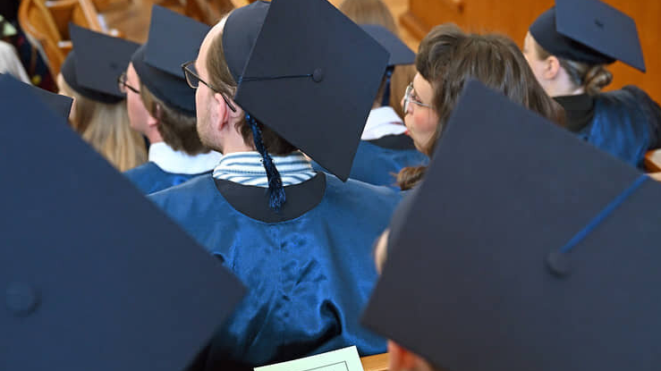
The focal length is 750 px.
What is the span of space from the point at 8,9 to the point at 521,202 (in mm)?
4983

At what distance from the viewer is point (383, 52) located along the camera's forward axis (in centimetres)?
189

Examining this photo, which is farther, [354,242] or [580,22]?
[580,22]

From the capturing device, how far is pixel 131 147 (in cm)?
285

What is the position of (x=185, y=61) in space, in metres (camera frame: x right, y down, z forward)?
(-0.44, -0.38, 2.27)

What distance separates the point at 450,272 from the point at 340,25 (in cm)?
95

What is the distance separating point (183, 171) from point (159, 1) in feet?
15.2

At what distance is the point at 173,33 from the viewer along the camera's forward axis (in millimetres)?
2383

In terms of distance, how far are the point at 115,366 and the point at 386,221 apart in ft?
2.68

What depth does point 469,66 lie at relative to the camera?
71.2 inches

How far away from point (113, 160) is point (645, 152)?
195 centimetres

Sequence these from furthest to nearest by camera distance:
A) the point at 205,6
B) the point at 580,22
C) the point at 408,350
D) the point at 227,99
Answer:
1. the point at 205,6
2. the point at 580,22
3. the point at 227,99
4. the point at 408,350

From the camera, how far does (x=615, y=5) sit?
144 inches

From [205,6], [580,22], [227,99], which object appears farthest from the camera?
[205,6]

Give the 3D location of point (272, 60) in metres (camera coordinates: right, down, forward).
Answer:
(-0.12, -0.27, 1.59)

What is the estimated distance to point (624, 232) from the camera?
3.41 ft

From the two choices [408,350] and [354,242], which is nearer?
[408,350]

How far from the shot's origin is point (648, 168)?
2621mm

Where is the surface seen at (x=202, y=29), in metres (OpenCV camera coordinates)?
(-0.43, -0.52, 2.49)

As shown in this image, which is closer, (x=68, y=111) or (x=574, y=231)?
(x=574, y=231)

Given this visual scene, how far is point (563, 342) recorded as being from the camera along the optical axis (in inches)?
39.5

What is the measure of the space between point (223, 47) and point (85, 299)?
74 cm

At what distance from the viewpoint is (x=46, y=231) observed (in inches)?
39.7
